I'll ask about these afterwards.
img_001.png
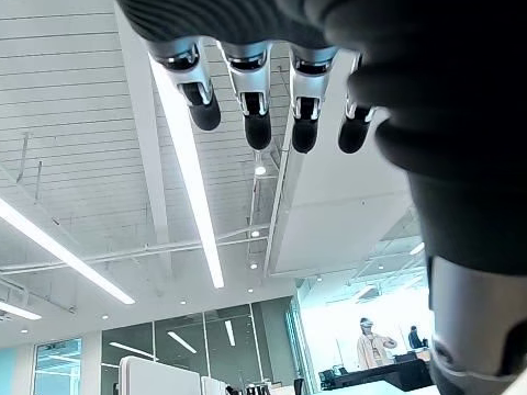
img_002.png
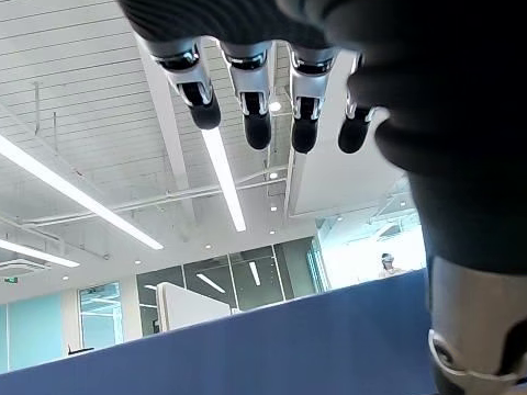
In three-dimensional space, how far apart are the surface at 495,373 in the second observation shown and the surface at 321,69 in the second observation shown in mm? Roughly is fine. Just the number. 125
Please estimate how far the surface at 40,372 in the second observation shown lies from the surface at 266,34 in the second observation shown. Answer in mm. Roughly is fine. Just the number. 157
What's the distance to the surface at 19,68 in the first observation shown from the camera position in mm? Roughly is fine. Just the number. 2326
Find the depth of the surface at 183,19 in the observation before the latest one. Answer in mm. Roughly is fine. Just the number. 77
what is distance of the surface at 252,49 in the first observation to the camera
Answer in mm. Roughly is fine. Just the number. 117
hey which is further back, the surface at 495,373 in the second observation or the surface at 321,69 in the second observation surface at 321,69 in the second observation
